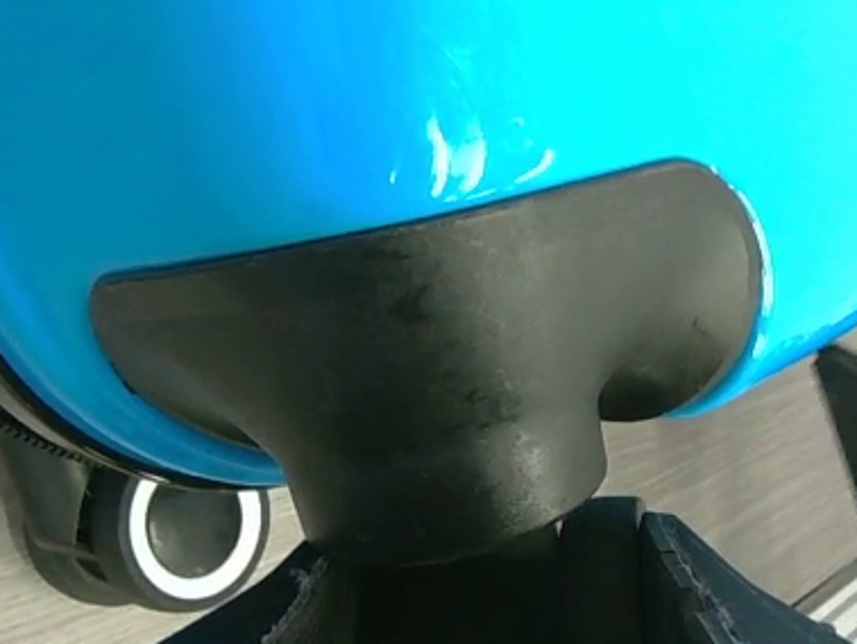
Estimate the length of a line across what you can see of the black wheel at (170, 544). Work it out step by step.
True span: about 5.4 cm
Endpoints: (83, 533), (260, 557)
Span in pixels = sqrt((260 - 83)^2 + (557 - 533)^2) = 179 px
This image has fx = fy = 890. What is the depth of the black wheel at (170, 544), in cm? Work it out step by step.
Depth = focal length * true span / span in pixels = 890 * 5.4 / 179 = 26.8 cm
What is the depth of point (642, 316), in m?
0.112
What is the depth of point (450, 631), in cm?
12.2
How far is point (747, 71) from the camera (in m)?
0.118
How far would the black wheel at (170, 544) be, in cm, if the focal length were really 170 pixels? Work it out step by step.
Depth = focal length * true span / span in pixels = 170 * 5.4 / 179 = 5.1 cm
